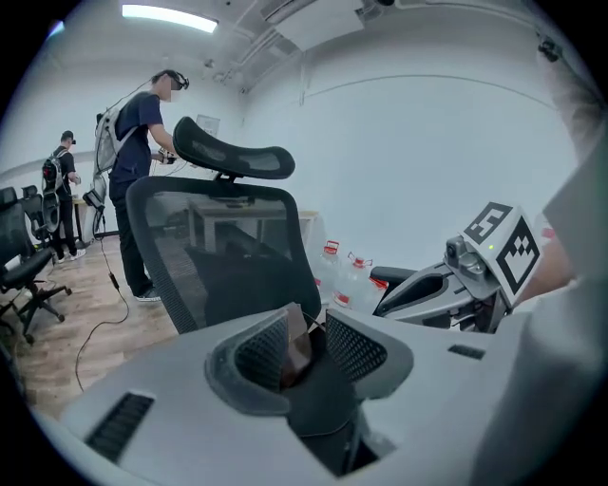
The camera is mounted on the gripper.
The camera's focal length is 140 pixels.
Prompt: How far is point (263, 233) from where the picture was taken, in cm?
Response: Along the camera's viewing axis, point (263, 233) is 44.7 centimeters out.

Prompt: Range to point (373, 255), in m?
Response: Point (373, 255) lies at roughly 1.051 meters from the camera.

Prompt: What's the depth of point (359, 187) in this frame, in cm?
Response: The distance between the lens and point (359, 187) is 107.4 centimeters.

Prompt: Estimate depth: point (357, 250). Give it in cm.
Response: From the lens, point (357, 250) is about 113.4 centimeters away.

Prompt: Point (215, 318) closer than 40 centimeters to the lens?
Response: Yes

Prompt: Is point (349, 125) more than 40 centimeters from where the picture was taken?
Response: Yes

